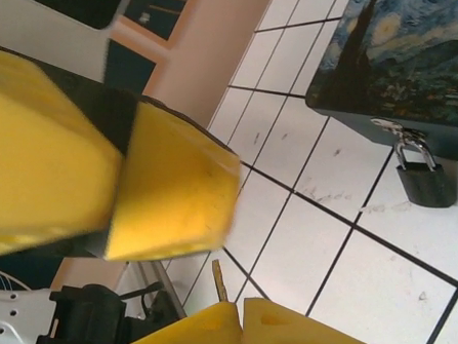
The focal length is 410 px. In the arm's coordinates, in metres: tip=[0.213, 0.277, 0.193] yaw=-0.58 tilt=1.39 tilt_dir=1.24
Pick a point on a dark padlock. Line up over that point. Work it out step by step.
Dark padlock: pixel (428, 185)
Going straight down, the gripper lands: right of the image
Error right in the image ≈ -0.004 m
Error up in the image ≈ 0.136 m
Image right, in the arm's axes = (cos(yaw), sin(yaw)) = (cos(-0.58), sin(-0.58)) = (0.836, -0.548)
Image up, in the arm's axes = (-sin(yaw), cos(yaw)) = (0.548, 0.836)
Move = error right × image right + error up × image up = -0.004 × (0.836, -0.548) + 0.136 × (0.548, 0.836) = (0.071, 0.116) m
New position = tip + move = (0.213, 0.277) + (0.071, 0.116) = (0.284, 0.393) m
Distance to move = √(0.071² + 0.116²) = 0.136 m
Lined up before moving (within 0.02 m)? 0.136 ≥ 0.02, so no
